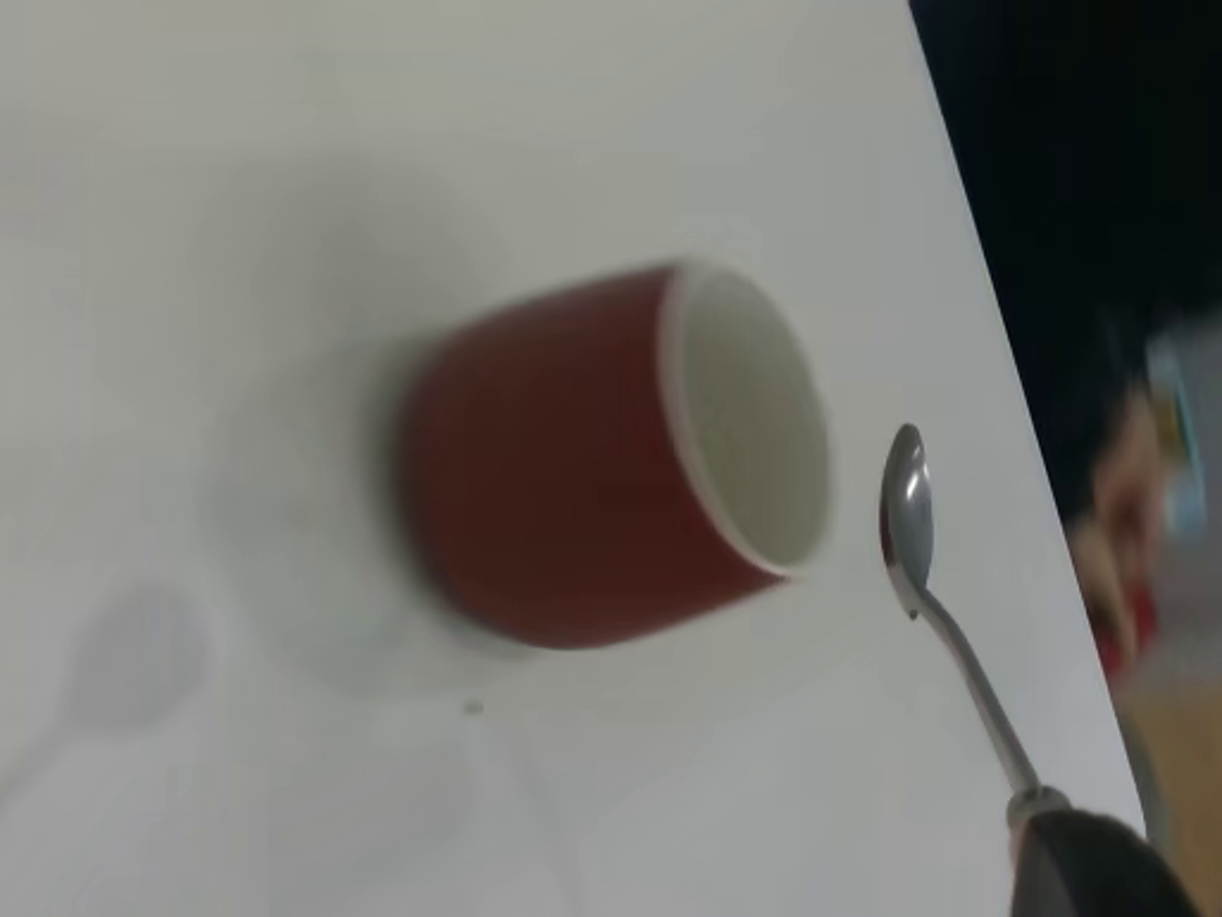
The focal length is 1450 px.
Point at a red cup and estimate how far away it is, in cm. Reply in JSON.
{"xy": [615, 441], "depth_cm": 33.6}
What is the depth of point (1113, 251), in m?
1.07
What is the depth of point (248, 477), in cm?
33.6
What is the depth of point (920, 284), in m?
0.71
